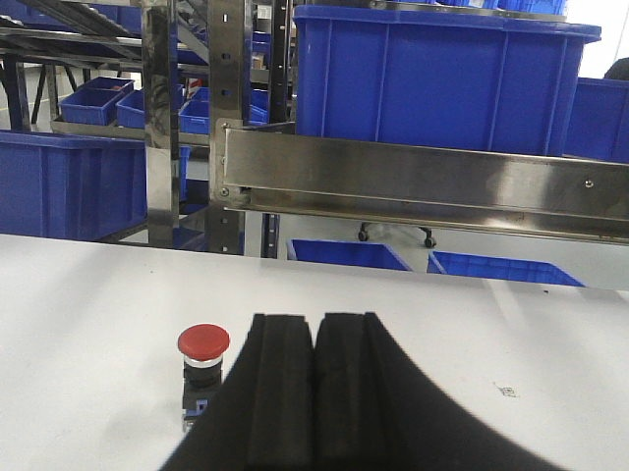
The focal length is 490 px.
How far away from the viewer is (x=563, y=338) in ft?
1.75

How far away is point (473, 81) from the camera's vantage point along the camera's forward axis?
1.892 ft

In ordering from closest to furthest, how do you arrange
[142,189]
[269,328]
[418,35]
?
[269,328] < [418,35] < [142,189]

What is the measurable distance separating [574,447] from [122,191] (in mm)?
792

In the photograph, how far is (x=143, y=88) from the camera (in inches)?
26.77

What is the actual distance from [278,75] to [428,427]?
4.270ft

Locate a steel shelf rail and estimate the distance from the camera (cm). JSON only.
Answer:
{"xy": [423, 187], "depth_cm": 59.1}

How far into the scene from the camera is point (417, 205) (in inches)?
23.97

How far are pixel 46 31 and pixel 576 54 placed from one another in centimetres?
100.6

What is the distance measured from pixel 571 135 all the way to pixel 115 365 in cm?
99.0

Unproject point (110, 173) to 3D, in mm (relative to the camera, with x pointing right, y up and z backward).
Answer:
(-348, 81, -837)

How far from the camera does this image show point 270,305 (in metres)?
0.54

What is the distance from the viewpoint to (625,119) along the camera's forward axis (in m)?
0.99

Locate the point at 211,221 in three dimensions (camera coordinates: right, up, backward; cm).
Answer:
(-16.0, -0.2, -76.7)

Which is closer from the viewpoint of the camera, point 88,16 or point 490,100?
point 490,100

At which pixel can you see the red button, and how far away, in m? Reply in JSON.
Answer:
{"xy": [203, 368], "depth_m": 0.362}

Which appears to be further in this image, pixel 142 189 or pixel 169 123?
pixel 142 189

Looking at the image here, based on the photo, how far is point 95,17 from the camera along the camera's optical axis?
0.86m

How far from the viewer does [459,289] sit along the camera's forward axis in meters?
0.62
